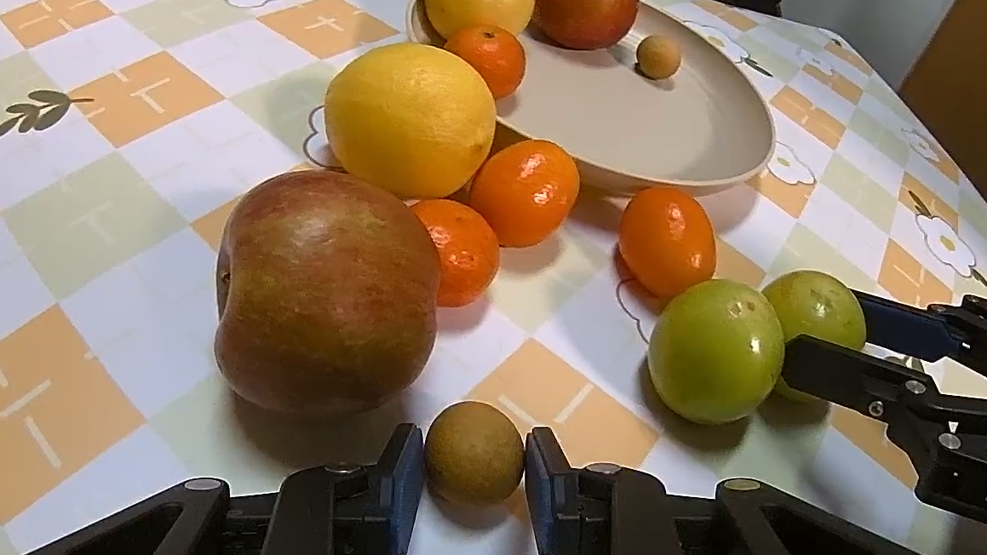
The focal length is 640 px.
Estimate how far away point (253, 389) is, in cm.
14.4
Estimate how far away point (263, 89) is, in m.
0.263
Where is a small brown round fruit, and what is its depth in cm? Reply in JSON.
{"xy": [475, 452], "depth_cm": 15.2}
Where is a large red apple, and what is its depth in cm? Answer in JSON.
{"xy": [328, 292], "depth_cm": 13.9}
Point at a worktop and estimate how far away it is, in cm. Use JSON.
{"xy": [58, 141], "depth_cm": 21.6}
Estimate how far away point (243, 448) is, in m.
0.166
